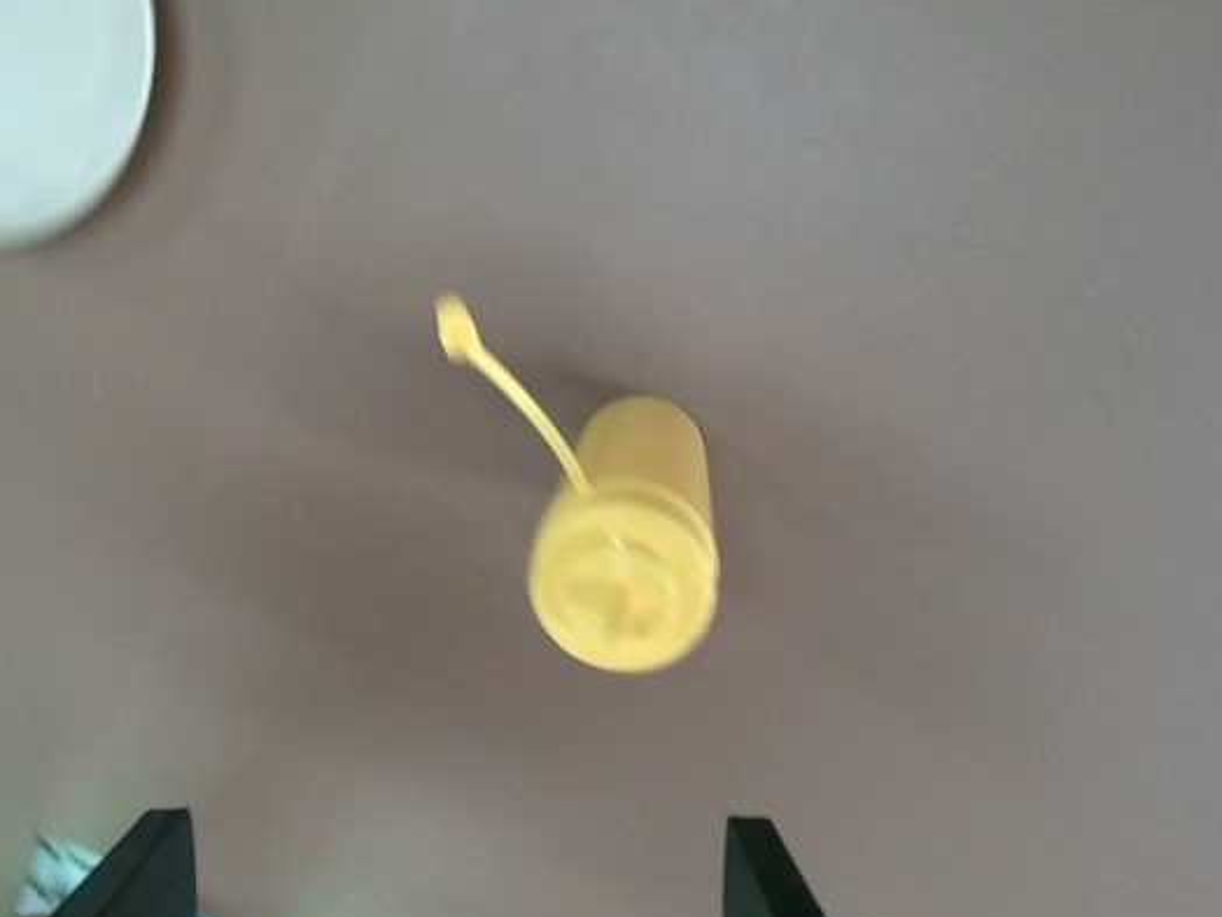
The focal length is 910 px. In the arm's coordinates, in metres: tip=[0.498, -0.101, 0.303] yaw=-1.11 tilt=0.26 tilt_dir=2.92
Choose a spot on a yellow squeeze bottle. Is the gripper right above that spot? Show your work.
Yellow squeeze bottle: pixel (628, 549)
Going straight down, the gripper lands at: (562, 551)
Offset right in the image: about 0.021 m
Offset up in the image: about 0.003 m
Image right, in the arm's axes = (cos(yaw), sin(yaw)) = (cos(-1.11), sin(-1.11)) = (0.445, -0.896)
Image up, in the arm's axes = (-sin(yaw), cos(yaw)) = (0.896, 0.445)
Move = offset right * image right + offset up * image up = 0.021 * (0.445, -0.896) + 0.003 * (0.896, 0.445) = (0.012, -0.017) m
Target = tip + move = (0.498, -0.101) + (0.012, -0.017) = (0.510, -0.118) m
Distance to move = sqrt(0.012^2 + (-0.017)^2) = 0.021 m
Lined up (within 0.02 m)? 0.021 >= 0.02, so no
